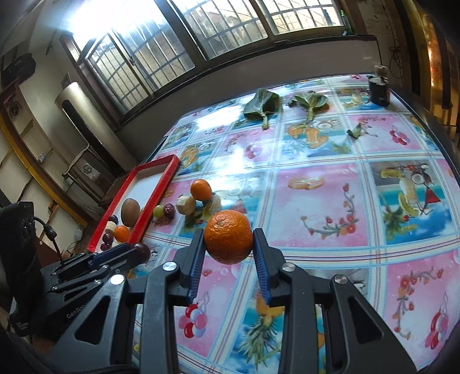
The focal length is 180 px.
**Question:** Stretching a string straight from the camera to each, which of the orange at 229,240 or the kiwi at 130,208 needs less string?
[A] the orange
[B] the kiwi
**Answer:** A

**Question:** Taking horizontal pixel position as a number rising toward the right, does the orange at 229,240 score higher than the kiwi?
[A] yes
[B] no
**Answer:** A

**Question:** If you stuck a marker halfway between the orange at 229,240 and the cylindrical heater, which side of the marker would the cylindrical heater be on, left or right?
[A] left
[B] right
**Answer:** A

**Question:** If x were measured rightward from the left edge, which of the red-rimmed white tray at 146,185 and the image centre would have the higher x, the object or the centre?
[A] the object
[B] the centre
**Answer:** B

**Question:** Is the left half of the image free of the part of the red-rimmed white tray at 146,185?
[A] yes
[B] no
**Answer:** B

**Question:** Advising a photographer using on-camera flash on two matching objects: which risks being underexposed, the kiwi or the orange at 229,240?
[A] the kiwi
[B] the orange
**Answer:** A

